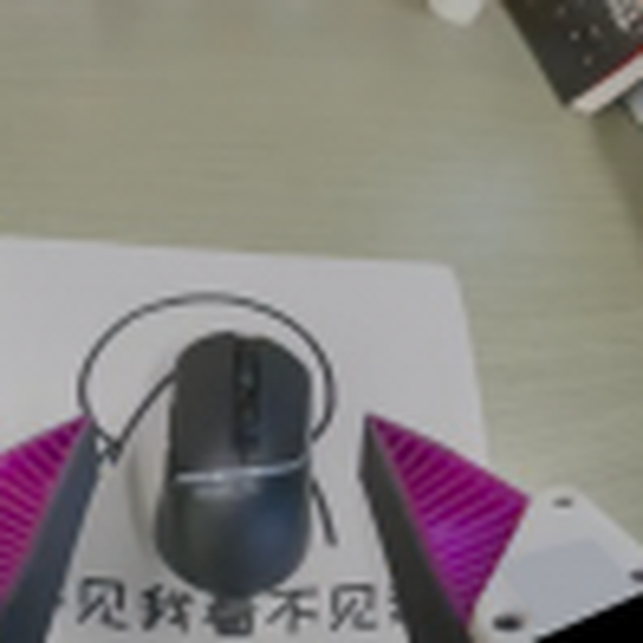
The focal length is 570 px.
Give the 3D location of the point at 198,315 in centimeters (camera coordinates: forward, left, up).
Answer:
(26.5, 5.8, 0.2)

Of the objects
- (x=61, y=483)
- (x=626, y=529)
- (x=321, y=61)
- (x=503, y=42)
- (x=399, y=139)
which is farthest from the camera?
(x=503, y=42)

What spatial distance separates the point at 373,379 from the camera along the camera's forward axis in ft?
0.877

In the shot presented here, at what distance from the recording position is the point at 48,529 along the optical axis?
101 millimetres

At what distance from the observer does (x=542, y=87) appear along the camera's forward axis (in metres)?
0.413

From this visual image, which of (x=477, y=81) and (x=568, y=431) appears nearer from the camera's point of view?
(x=568, y=431)

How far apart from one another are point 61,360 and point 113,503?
0.231 feet

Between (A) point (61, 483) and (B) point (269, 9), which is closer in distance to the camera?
(A) point (61, 483)

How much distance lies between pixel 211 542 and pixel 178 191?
0.190 m

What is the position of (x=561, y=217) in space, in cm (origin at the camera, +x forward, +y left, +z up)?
(34.5, -16.0, 6.0)

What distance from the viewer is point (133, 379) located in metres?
0.243

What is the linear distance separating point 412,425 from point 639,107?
1.178 feet

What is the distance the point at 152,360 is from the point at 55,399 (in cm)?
4.8

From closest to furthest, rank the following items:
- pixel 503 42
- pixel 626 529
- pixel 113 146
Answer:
1. pixel 626 529
2. pixel 113 146
3. pixel 503 42

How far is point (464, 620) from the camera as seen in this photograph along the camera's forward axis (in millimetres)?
80

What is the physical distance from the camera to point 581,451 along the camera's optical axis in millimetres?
273

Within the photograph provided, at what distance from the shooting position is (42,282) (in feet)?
0.834

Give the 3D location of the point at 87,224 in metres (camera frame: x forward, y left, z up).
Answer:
(0.275, 0.121, 0.049)

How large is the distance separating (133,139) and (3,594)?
0.283 meters

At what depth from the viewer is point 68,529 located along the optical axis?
4.52 inches

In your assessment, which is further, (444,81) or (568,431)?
(444,81)

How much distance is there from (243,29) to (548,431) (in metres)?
0.338

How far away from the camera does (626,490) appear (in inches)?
10.49
